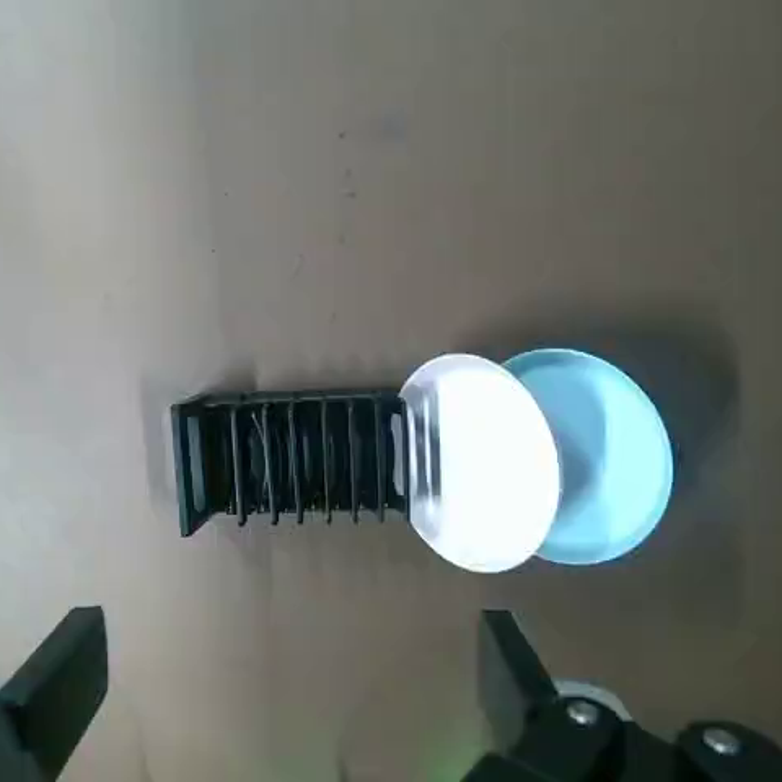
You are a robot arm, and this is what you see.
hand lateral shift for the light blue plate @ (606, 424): right: 238mm
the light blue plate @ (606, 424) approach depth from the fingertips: 374mm
